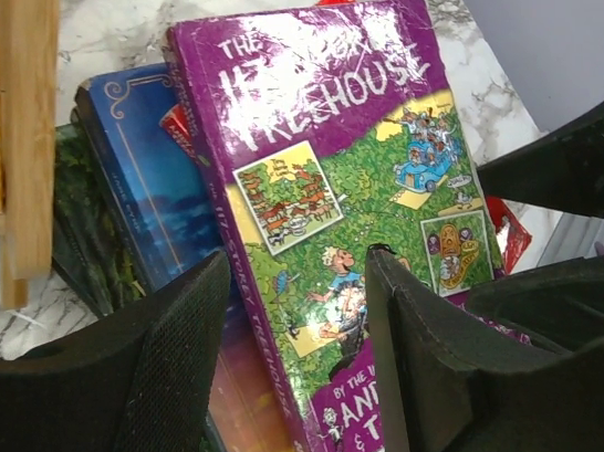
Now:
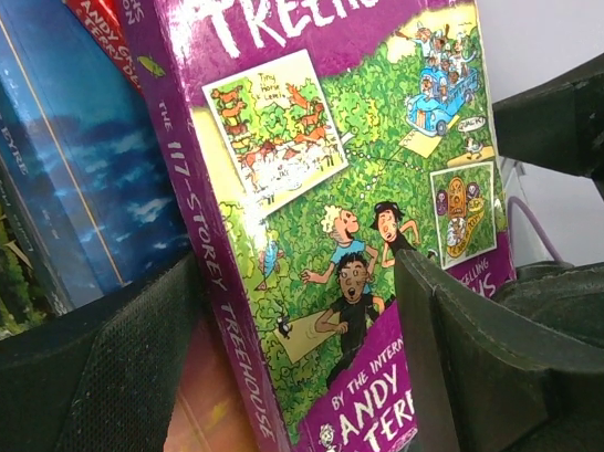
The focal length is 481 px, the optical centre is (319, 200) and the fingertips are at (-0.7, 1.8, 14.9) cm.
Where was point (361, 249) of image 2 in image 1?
[356, 278]
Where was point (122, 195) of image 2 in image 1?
[196, 243]
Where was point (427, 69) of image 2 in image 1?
[414, 142]
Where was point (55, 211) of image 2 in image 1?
[155, 255]
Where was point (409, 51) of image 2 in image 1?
[396, 131]
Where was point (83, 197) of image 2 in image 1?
[171, 245]
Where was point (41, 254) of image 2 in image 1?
[150, 285]
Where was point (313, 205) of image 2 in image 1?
[315, 245]
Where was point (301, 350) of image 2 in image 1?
[307, 349]
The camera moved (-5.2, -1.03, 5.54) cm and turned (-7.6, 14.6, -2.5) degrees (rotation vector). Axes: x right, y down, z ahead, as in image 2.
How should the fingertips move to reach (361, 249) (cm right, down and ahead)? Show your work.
In image 1: (356, 278)
Lens distortion: small
Without the rotation = (356, 278) rotated by (7.6, -14.6, 2.5) degrees = (231, 213)
Parallax in x = 231 - 361 = -130 px
Pixels from centre = 231 - 319 = -88 px
Depth = (focal length × move right - pixels from centre × move ahead) / parallax = (481 × (-5.2) - (-88) × 5.54) / (-130) = (-2501.2 - (-487.52)) / (-130) = -2013.68 / (-130) = 15.5 cm
Right of the camera = (x - centre x) × depth / focal length = (361 - 319) × 15.5 / 481 = 1.4 cm
Down from the camera = (y - centre y) × depth / focal length = (249 - 200) × 15.5 / 481 = 1.6 cm
From the fingertips = (right, down, depth) - fingertips = (1.4, 1.6, 15.5) - (-0.7, 1.8, 14.9) = (2.1, -0.2, 0.6) cm
Would the fingertips close on that exact spot? maybe
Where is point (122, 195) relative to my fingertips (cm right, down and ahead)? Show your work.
In image 1: (196, 243)
Lens distortion: small
Without the rotation = (196, 243) rotated by (7.6, -14.6, 2.5) degrees = (53, 171)
Parallax in x = 53 - 122 = -69 px
Pixels from centre = 53 - 319 = -266 px
Depth = (focal length × move right - pixels from centre × move ahead) / parallax = (481 × (-5.2) - (-266) × 5.54) / (-69) = (-2501.2 - (-1473.64)) / (-69) = -1027.56 / (-69) = 14.9 cm
Right of the camera = (x - centre x) × depth / focal length = (122 - 319) × 14.9 / 481 = -6.1 cm
Down from the camera = (y - centre y) × depth / focal length = (195 - 200) × 14.9 / 481 = -0.2 cm
From the fingertips = (right, down, depth) - fingertips = (-6.1, -0.2, 14.9) - (-0.7, 1.8, 14.9) = (-5.4, -2.0, 0.0) cm
Would the fingertips close on that exact spot? no
